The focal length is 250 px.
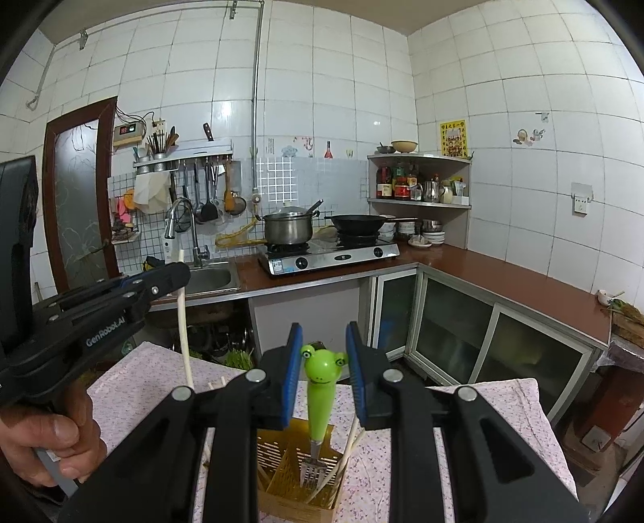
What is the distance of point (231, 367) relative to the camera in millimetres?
1116

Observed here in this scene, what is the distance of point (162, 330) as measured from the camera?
1115 mm

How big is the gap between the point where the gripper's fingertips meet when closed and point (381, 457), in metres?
0.351

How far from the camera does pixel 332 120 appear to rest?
1497mm

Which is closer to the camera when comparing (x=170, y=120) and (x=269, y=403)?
(x=269, y=403)

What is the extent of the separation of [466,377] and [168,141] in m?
2.090

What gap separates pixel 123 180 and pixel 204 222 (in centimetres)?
62.8

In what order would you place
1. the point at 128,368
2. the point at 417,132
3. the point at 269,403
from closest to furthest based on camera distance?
the point at 269,403
the point at 128,368
the point at 417,132

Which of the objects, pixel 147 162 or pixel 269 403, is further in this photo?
pixel 147 162

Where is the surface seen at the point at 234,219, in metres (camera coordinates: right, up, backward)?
(-0.527, 0.273, -1.399)

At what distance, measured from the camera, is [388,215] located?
1799 mm

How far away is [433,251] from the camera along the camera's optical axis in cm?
154.7

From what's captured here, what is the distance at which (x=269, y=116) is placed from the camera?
1328 mm

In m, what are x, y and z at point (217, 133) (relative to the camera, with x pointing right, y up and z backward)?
(-0.628, 0.785, -1.235)

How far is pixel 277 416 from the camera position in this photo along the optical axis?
0.210 feet

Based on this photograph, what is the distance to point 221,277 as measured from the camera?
3.707ft

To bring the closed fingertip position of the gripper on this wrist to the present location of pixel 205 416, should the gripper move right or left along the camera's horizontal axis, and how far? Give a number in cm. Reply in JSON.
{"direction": "left", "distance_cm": 3.8}

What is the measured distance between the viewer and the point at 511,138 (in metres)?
1.061

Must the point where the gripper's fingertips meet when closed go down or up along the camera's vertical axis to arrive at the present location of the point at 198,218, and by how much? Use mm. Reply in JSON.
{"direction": "up", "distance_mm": 287}

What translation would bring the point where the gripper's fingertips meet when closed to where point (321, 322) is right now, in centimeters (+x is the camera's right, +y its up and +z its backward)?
(-0.6, -25.7, -111.1)

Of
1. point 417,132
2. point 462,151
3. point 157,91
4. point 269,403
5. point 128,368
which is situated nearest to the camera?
point 269,403

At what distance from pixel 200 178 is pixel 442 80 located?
6.273 ft

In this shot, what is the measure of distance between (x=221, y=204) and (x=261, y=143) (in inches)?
17.76

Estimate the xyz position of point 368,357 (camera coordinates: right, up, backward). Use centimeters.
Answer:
(1.8, -3.7, -9.2)

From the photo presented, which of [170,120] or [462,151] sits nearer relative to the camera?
[170,120]

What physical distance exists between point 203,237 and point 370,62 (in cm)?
180.9

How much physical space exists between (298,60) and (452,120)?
1.196 metres
